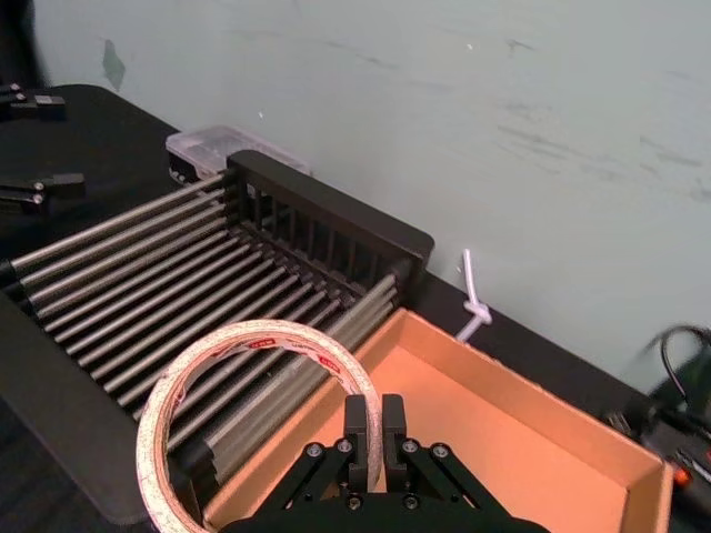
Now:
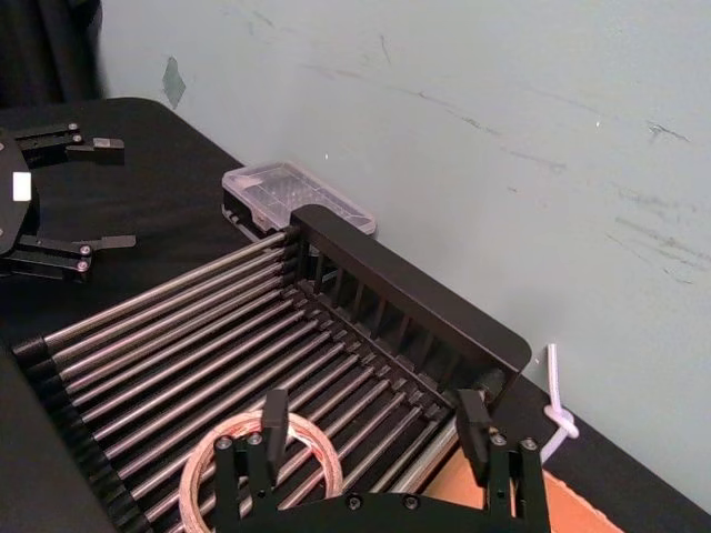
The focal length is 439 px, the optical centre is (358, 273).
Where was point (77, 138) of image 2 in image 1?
[20, 96]
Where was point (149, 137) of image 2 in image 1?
[94, 117]
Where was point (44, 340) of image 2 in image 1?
[11, 265]
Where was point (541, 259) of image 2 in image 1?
[446, 174]
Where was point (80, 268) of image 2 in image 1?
[36, 200]
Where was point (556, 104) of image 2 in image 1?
[437, 34]
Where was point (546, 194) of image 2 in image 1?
[441, 116]
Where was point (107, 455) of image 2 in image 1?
[80, 363]
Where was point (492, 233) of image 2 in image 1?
[406, 159]
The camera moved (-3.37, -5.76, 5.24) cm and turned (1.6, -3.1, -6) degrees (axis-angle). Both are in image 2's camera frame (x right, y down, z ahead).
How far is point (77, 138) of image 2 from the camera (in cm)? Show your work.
Same point in image 1: (20, 96)
Lens distortion: small
Corrected for the turn = (20, 96) rotated by (-1.6, 3.1, 6) degrees = (78, 85)
Parallax in y = 85 - 138 = -53 px
Pixels from centre = 85 - 273 = -188 px
Depth = (focal length · move down - pixels from centre · move ahead) / parallax = (439 · (-5.76) - (-188) · 5.24) / (-53) = (-2528.64 - (-985.12)) / (-53) = -1543.52 / (-53) = 29.1 cm
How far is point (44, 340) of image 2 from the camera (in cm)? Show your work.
Same point in image 1: (11, 265)
Lens distortion: small
Corrected for the turn = (11, 265) rotated by (-1.6, 3.1, 6) degrees = (50, 244)
Parallax in y = 244 - 340 = -96 px
Pixels from centre = 244 - 273 = -29 px
Depth = (focal length · move down - pixels from centre · move ahead) / parallax = (439 · (-5.76) - (-29) · 5.24) / (-96) = (-2528.64 - (-151.96)) / (-96) = -2376.68 / (-96) = 24.8 cm
